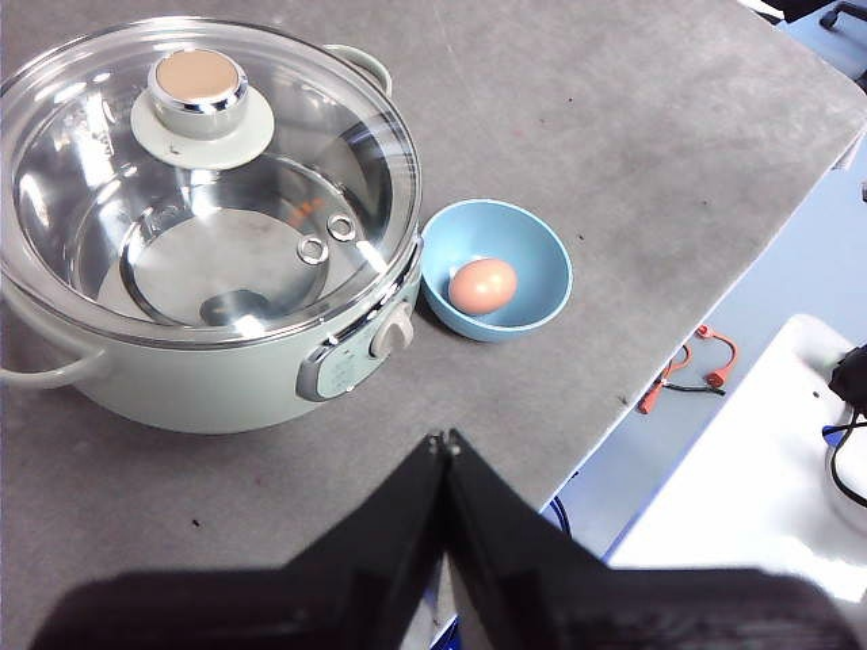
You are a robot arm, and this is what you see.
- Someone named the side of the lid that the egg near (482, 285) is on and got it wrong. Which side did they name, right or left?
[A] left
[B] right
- A
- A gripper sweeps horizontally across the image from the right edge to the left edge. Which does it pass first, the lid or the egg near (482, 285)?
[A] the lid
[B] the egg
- B
